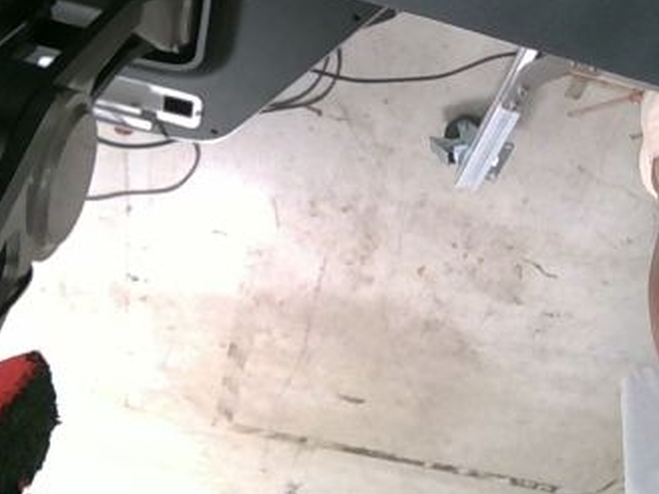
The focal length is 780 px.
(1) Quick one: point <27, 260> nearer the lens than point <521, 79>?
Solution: Yep.
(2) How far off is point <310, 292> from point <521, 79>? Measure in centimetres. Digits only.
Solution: 72
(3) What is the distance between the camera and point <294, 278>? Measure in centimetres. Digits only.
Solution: 169
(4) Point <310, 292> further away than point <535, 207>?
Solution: Yep.
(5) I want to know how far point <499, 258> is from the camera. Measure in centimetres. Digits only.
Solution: 156
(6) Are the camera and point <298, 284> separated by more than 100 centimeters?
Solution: Yep.
